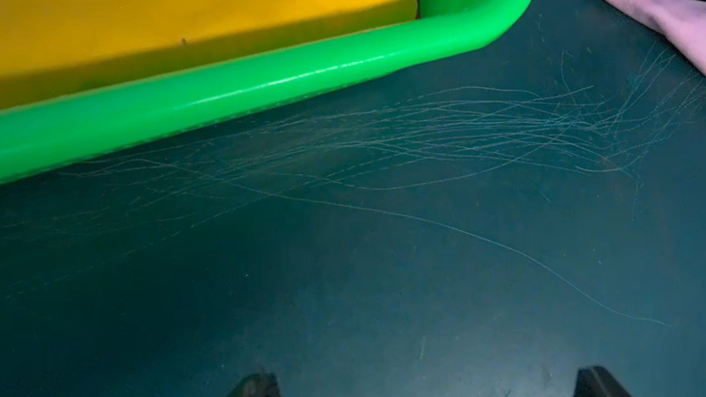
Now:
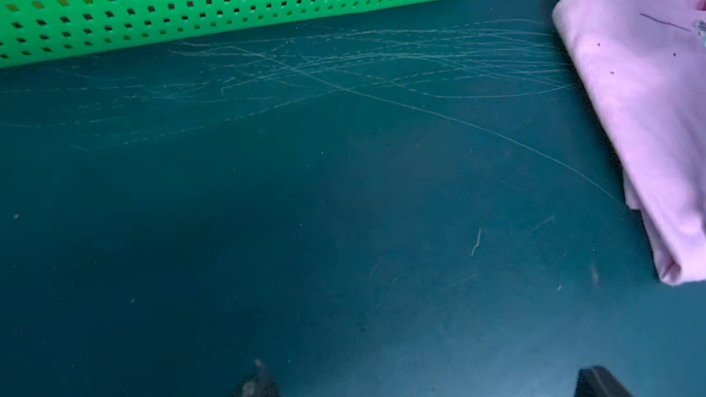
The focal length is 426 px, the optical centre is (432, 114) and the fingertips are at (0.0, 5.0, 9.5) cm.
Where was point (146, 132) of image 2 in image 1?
[34, 279]
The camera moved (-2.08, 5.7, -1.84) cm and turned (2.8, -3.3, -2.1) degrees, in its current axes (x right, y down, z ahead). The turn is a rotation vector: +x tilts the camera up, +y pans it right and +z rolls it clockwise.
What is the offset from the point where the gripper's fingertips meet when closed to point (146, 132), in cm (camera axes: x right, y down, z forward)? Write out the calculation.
Match in image 1: (34, 279)
Lens distortion: small
Without the rotation = (34, 279) rotated by (-2.8, 3.3, 2.1) degrees = (65, 280)
Disparity in y = 280 - 132 = 148 px
Pixels from centre = 280 - 114 = 166 px
Depth = (focal length · move down - pixels from centre · move ahead) / disparity = (426 · 5.7 - 166 · (-1.84)) / 148 = (2428.2 - (-305.44)) / 148 = 2733.64 / 148 = 18.5 cm
Right of the camera = (x - centre x) · depth / focal length = (146 - 432) · 18.5 / 426 = -12.4 cm
Down from the camera = (y - centre y) · depth / focal length = (132 - 114) · 18.5 / 426 = 0.8 cm
From the fingertips = (right, down, depth) - fingertips = (-12.4, 0.8, 18.5) - (0.0, 5.0, 9.5) = (-12.4, -4.2, 9.0) cm
Between the fingers? no
